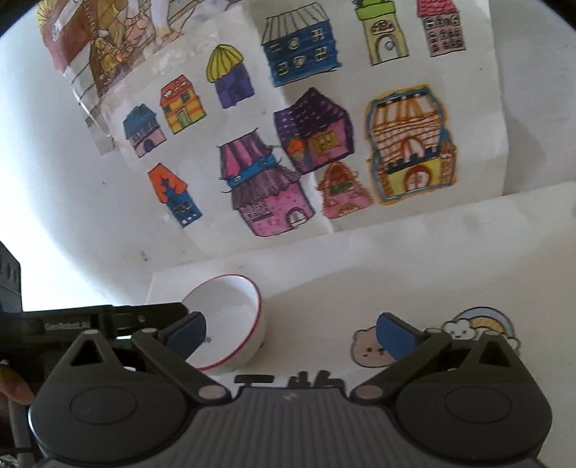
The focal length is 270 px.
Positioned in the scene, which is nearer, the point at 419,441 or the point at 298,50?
the point at 419,441

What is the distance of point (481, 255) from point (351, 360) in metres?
0.130

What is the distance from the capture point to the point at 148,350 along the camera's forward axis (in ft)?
0.228

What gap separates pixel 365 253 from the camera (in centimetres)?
22.9

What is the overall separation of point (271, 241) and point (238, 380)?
0.504ft

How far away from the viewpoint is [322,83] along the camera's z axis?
17.8 cm

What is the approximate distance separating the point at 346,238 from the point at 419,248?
0.072 m

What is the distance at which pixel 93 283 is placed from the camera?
0.434 m

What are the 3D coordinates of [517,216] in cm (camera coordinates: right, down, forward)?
(20.7, -3.1, 17.7)

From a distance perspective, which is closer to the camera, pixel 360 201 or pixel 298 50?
pixel 298 50

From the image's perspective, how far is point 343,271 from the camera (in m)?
0.225

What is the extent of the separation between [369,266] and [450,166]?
0.118 m

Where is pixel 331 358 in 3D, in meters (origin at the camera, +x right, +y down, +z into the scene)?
(0.027, 0.073, 0.169)

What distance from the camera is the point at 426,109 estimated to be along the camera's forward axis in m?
0.177

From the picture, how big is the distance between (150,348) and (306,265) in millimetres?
185

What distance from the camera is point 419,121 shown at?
0.185 m

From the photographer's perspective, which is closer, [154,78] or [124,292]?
[154,78]

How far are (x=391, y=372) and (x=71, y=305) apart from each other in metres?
0.808

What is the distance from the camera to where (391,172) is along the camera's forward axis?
0.710 feet

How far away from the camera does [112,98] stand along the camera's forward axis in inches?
7.57

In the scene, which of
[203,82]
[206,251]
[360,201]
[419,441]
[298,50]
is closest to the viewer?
[419,441]

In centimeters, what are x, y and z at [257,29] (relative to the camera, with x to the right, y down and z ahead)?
(-2.5, -16.8, 15.1)

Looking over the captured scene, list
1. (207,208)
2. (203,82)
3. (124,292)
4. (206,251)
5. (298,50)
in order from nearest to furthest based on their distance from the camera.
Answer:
(298,50), (203,82), (207,208), (206,251), (124,292)
